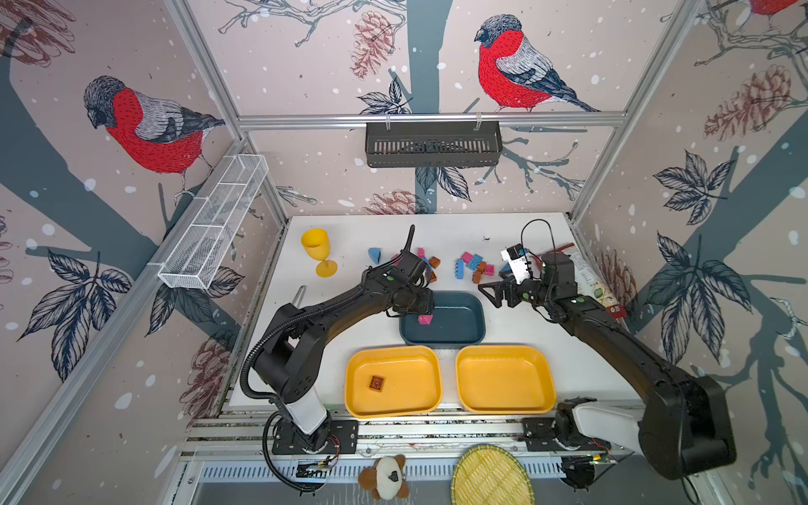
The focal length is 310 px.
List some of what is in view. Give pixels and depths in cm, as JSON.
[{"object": "brown lego brick upside down", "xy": [376, 383], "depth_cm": 81.2}, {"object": "blue upright lego brick", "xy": [460, 268], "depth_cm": 106.2}, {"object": "blue lego brick right group", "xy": [476, 259], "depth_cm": 110.6}]
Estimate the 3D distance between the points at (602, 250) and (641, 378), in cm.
75.8
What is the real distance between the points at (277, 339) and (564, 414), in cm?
61.4
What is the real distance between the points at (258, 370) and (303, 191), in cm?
85.6
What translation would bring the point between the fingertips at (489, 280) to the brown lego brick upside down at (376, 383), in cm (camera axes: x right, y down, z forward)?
-30.9, 26.9, -3.2
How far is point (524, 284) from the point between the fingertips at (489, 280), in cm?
11.8
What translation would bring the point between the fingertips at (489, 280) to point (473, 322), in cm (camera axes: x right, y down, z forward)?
-2.7, 13.8, 8.9
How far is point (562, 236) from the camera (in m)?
1.200
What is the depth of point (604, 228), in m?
1.120
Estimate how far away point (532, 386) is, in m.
0.819
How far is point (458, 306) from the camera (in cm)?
97.6
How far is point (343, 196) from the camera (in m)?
1.219
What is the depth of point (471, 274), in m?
1.056
